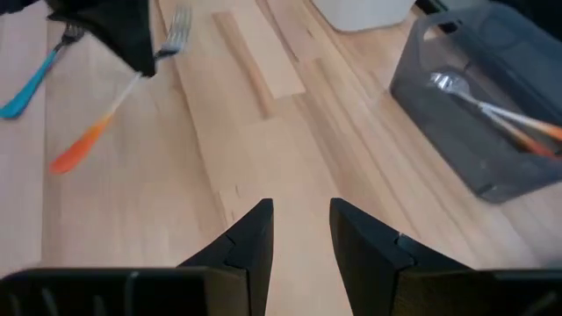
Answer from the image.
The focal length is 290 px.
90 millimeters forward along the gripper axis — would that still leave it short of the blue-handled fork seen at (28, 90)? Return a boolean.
true
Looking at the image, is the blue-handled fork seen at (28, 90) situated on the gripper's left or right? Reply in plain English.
To bring the tool in line with the blue-handled fork seen at (28, 90), nudge it left.
